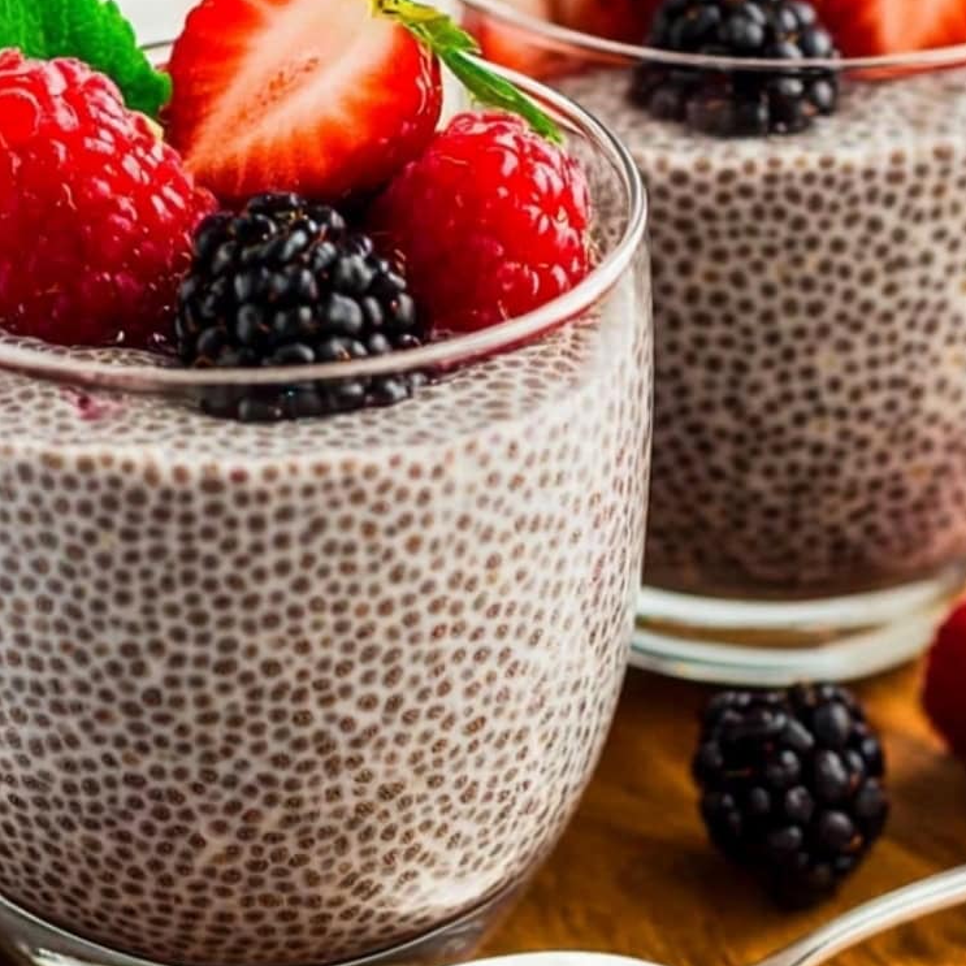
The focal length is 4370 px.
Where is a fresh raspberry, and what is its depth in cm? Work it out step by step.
Position in the image: (73, 207)
Opposite edges: (14, 47), (117, 339)
Apparent size = sqrt((117 - 14)^2 + (339 - 47)^2) = 310 px
Actual size: about 2.8 cm
Depth = focal length * actual size / apparent size = 4370 * 2.8 / 310 = 39.5 cm
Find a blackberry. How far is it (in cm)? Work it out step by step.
Position in the image: (293, 304)
Opposite edges: (191, 255), (412, 380)
Apparent size = sqrt((412 - 191)^2 + (380 - 255)^2) = 254 px
Actual size: about 2.2 cm
Depth = focal length * actual size / apparent size = 4370 * 2.2 / 254 = 37.9 cm
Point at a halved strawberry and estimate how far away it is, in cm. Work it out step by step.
Position in the image: (319, 79)
Opposite edges: (173, 94), (519, 90)
Apparent size = sqrt((519 - 173)^2 + (94 - 90)^2) = 346 px
Actual size: about 3.2 cm
Depth = focal length * actual size / apparent size = 4370 * 3.2 / 346 = 40.4 cm
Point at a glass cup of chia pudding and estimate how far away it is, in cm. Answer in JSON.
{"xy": [237, 616], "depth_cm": 38.9}
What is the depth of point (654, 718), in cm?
49.2
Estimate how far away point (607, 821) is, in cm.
47.0
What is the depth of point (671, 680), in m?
0.500
